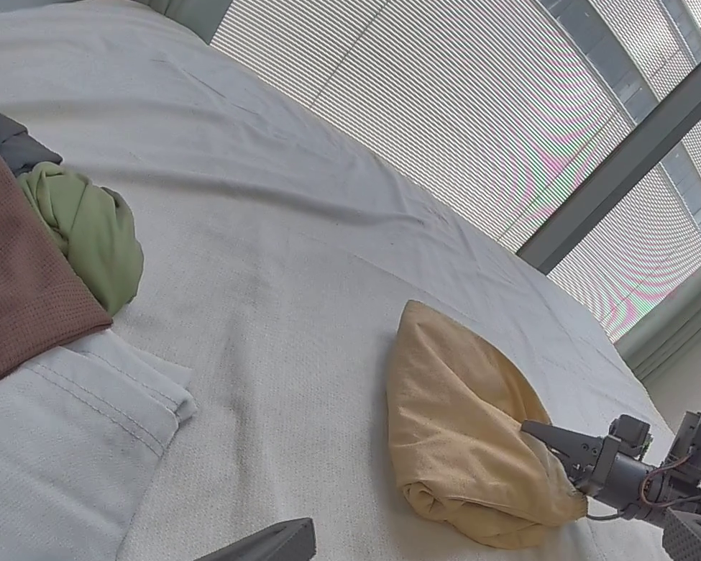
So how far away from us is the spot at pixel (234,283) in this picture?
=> About 13.8 inches from the camera.
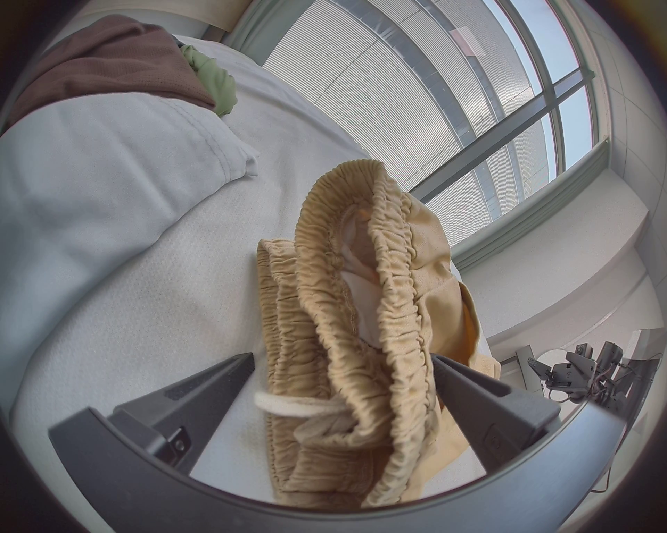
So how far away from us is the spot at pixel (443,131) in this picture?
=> About 36.5 inches from the camera.
